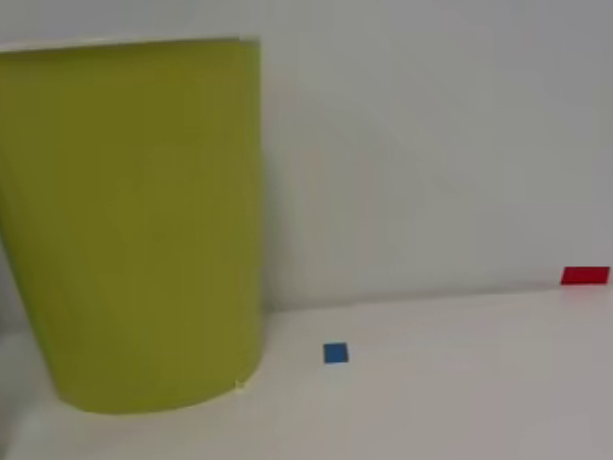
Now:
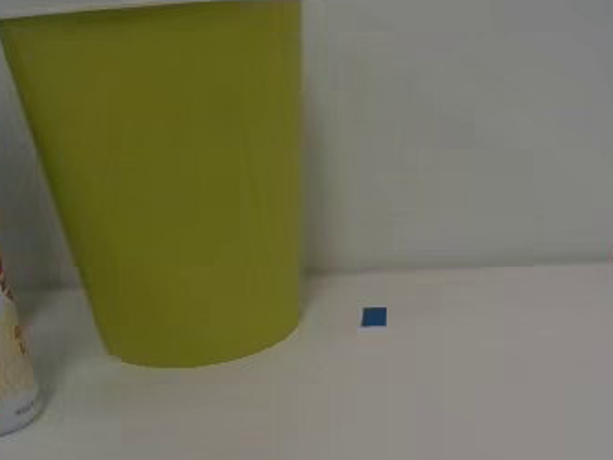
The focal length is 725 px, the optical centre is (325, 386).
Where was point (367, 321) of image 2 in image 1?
[328, 356]
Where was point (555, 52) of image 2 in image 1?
[497, 90]
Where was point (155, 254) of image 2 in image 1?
[116, 298]
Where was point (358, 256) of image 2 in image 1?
[310, 291]
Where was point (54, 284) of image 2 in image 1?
out of view
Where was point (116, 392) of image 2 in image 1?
[78, 443]
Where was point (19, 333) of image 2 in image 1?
out of view
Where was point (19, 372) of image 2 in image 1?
out of view
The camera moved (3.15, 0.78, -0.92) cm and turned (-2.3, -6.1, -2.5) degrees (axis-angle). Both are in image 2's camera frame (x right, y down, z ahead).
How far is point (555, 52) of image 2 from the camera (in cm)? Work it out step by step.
In image 1: (497, 90)
Lens distortion: small
Without the rotation = (497, 90) rotated by (2.3, 6.1, 2.5) degrees = (599, 55)
Shift in x = 599 - 555 = 44 px
Pixels from centre = 599 - 325 = 274 px
Depth = (focal length * move right - pixels from centre * move ahead) / shift = (725 * 3.15 - 274 * (-0.92)) / 44 = (2283.75 - (-252.08)) / 44 = 2535.83 / 44 = 57.6 cm
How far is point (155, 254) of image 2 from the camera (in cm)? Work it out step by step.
In image 1: (116, 298)
Lens distortion: small
Without the rotation = (116, 298) rotated by (2.3, 6.1, 2.5) degrees = (201, 264)
Shift in x = 201 - 155 = 46 px
Pixels from centre = 201 - 325 = -124 px
Depth = (focal length * move right - pixels from centre * move ahead) / shift = (725 * 3.15 - (-124) * (-0.92)) / 46 = (2283.75 - 114.08) / 46 = 2169.67 / 46 = 47.2 cm
